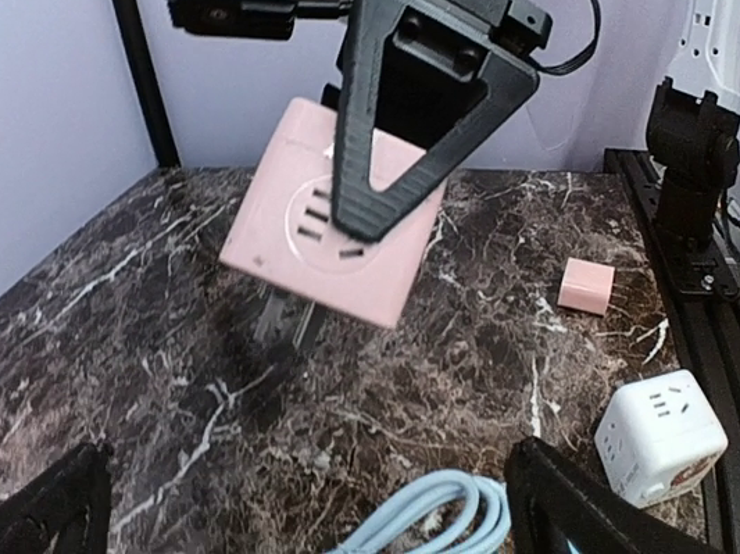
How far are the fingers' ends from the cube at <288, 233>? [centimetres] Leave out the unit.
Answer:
7.2
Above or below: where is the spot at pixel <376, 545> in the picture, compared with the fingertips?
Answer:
below
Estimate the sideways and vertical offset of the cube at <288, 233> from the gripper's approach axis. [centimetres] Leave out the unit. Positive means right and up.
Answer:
[-0.7, 2.5]
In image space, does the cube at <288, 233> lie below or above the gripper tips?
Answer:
above
